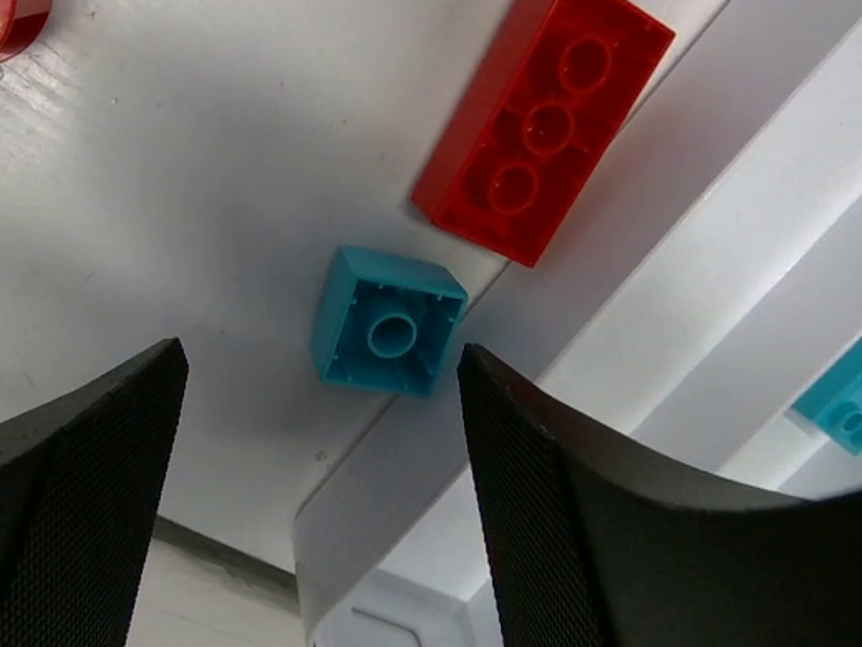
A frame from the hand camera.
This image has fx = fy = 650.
whats the distance to the small teal brick @ 392,309 from the gripper fingers
Use centimeters.
approx. 2.5 cm

